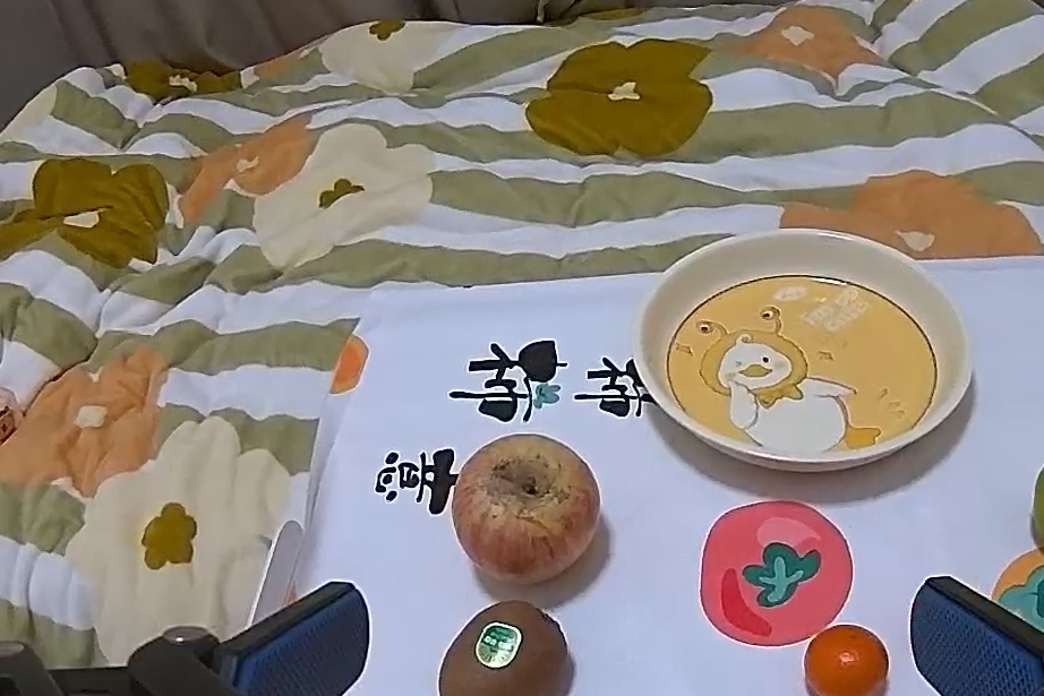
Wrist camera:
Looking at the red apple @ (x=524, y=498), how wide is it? 7.0 cm.
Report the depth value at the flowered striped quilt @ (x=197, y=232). 100.1 cm.
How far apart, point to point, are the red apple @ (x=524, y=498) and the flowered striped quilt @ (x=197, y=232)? 86.0 cm.
